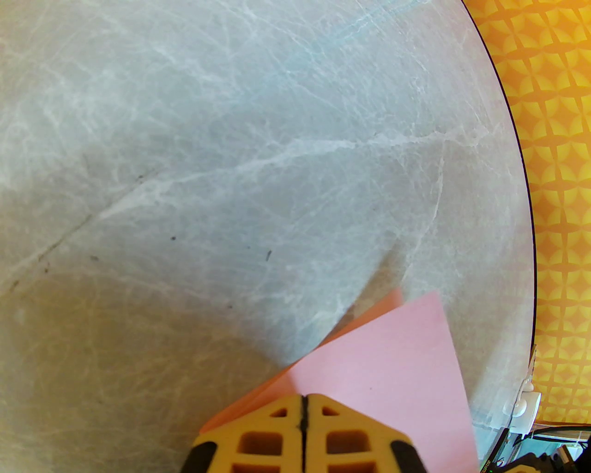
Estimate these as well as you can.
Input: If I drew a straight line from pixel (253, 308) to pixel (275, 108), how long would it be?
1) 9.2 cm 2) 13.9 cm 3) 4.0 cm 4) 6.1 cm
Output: 4)
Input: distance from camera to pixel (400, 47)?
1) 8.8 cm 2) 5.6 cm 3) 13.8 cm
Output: 3)
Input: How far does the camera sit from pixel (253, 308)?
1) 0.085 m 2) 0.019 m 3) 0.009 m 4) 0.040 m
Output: 1)
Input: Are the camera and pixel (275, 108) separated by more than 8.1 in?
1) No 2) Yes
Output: 1)
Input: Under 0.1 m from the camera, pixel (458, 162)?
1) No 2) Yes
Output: 1)
